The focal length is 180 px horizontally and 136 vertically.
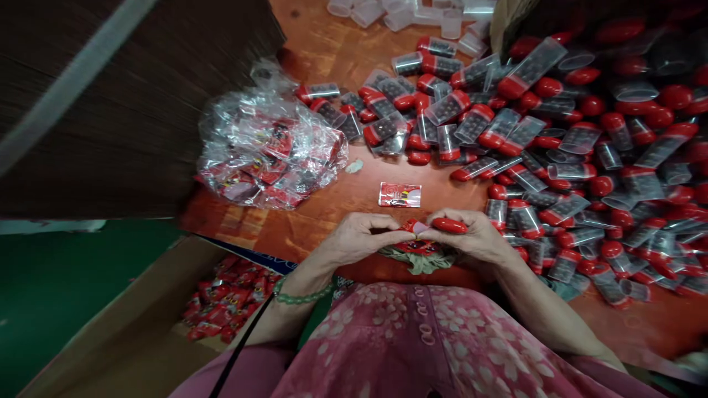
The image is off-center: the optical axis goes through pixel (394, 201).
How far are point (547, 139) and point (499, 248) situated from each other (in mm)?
241

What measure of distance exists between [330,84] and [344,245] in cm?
34.5

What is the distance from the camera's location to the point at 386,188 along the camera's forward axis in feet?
1.00

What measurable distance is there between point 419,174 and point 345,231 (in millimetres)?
183

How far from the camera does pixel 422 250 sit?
24.2 centimetres

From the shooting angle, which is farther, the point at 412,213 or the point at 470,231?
the point at 412,213

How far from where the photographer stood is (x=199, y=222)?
0.29 meters

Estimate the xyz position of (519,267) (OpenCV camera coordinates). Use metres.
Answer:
(0.149, 0.105, 0.213)

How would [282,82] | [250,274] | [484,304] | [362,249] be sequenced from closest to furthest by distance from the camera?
[362,249], [484,304], [282,82], [250,274]

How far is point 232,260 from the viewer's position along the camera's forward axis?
57.0cm

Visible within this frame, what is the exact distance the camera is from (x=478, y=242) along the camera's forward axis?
198mm

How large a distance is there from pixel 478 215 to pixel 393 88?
295 mm

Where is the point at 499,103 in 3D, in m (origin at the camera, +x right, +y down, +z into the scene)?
(0.147, -0.183, 0.252)

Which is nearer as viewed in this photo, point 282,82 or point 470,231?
point 470,231

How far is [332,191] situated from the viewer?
0.984ft

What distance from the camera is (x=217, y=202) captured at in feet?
0.95

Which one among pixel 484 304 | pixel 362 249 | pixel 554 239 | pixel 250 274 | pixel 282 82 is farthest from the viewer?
pixel 250 274

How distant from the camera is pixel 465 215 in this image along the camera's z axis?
20.4 cm

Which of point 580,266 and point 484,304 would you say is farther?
point 580,266

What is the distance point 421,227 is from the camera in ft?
0.71

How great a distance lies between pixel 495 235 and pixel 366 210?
7.68 inches

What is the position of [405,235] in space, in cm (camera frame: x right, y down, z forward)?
(1.2, 5.5, 21.2)

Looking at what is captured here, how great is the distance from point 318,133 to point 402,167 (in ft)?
0.48
